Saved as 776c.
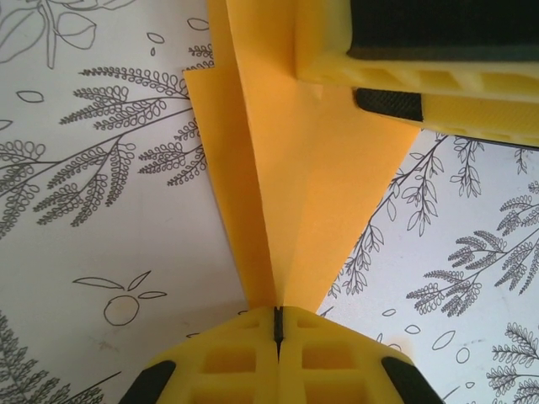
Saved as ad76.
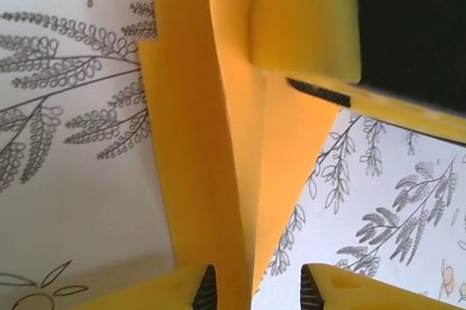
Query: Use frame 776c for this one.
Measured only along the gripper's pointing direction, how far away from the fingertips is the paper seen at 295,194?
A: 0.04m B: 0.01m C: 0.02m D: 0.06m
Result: C
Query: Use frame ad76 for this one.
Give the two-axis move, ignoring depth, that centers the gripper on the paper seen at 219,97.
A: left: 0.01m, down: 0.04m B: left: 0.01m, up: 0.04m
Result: B
